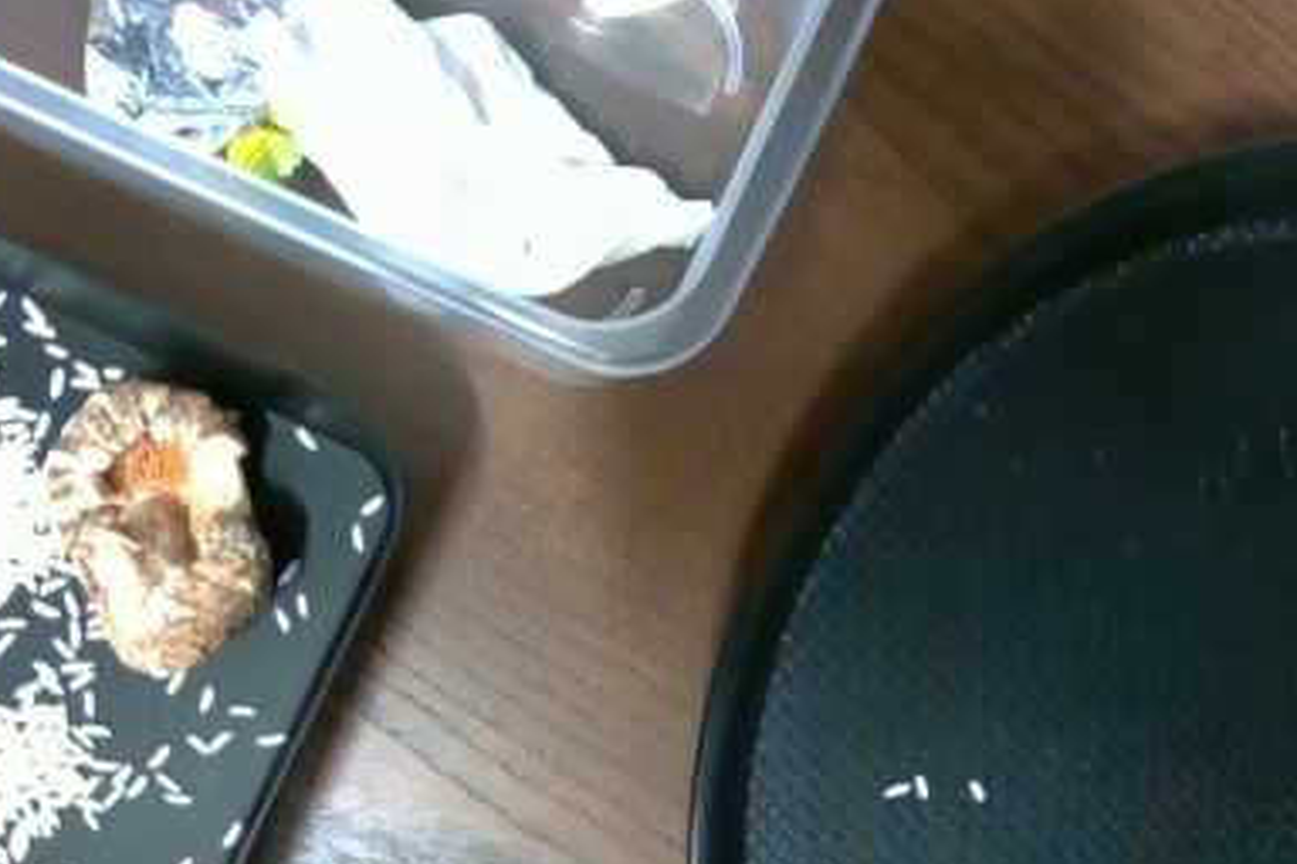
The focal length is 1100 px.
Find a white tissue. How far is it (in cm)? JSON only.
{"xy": [475, 177], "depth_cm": 24.5}
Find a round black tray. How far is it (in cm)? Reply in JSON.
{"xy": [1122, 604], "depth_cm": 28.6}
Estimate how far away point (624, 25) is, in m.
0.270
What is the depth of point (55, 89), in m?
0.255
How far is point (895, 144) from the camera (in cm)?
28.3
